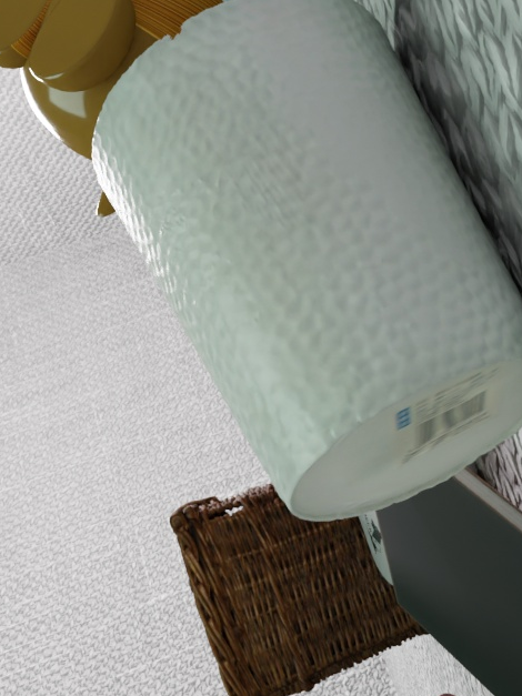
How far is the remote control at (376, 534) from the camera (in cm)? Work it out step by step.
Edges: (361, 529), (478, 477)
True span across the line of sight ≈ 7.7 cm
Apparent span = √((478 - 361)² + (529 - 477)²) = 128 px
Focal length ≈ 1020 px
Distance = focal length · true span / apparent span = 1020 · 7.7 / 128 = 61.4 cm
